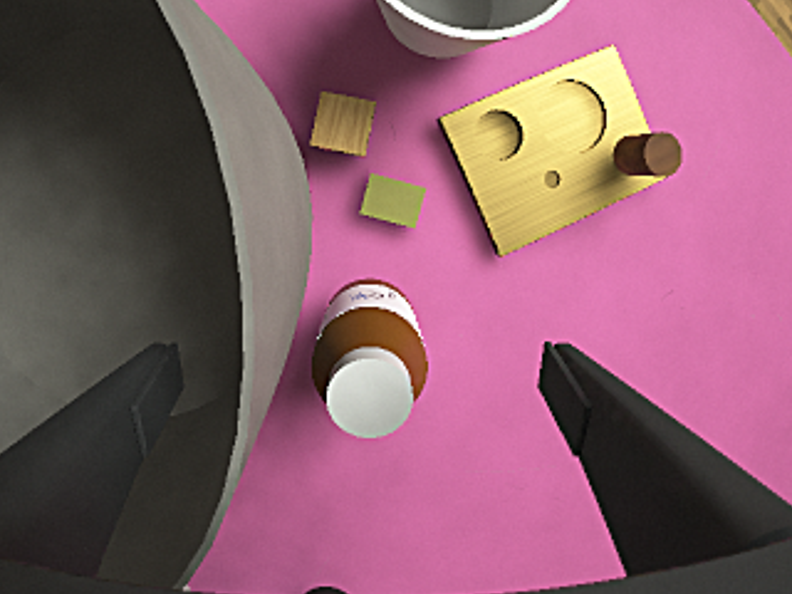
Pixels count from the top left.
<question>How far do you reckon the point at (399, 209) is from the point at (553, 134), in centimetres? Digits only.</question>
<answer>9</answer>
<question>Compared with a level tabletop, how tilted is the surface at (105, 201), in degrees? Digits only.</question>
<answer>0</answer>
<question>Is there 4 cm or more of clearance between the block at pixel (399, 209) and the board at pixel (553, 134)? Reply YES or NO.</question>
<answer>NO</answer>
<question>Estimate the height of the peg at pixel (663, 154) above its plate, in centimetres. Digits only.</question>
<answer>4</answer>
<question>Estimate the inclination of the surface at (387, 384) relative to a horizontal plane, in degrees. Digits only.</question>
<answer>1</answer>
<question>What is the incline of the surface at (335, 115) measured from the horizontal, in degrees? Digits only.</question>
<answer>0</answer>
